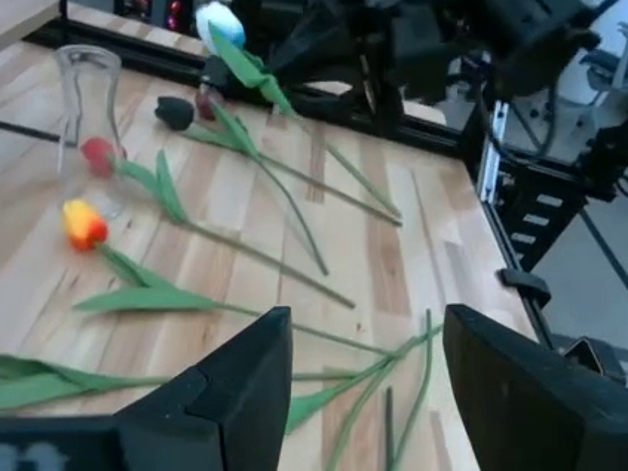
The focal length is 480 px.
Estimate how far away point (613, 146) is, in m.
0.770
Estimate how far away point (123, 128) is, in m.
0.565
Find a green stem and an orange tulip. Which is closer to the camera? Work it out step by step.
Green stem: at (196, 226), depth ≈ 47.3 cm
Orange tulip: at (86, 229), depth ≈ 39.4 cm
Compare the depths: 39.4 < 47.3
Closer: orange tulip
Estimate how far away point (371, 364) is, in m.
0.409
